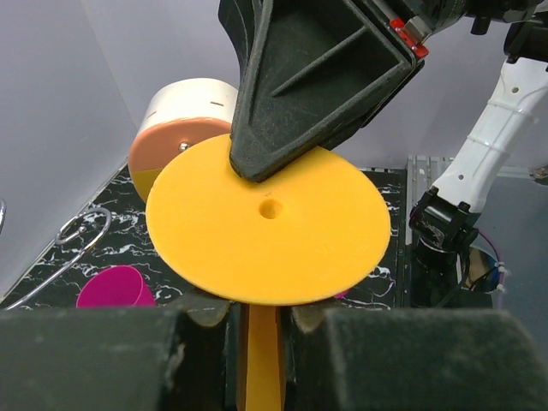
The scene depth at point (x=263, y=98) is 12.0 cm.
Measured from the camera, point (x=145, y=150) is 54.5 cm away.
The distance between the lens and point (x=334, y=47) is 12.8 cm.
The camera sees point (x=378, y=49) at a depth of 13.1 cm.
From the lens, point (x=280, y=38) is about 13.1 cm away.
Taking depth into account, point (x=280, y=38) and point (x=273, y=197) are 6.7 cm apart.
